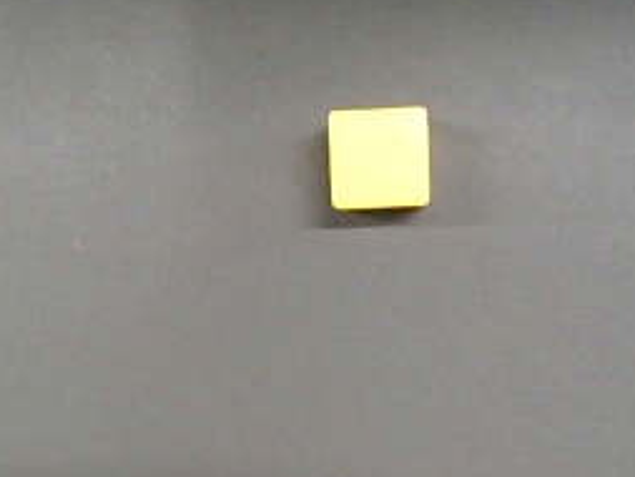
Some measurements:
How broad is the block? Reply in plain English. About 49 mm across.
What's the camera's distance to the block? Reply in plain English. Estimated at 489 mm.
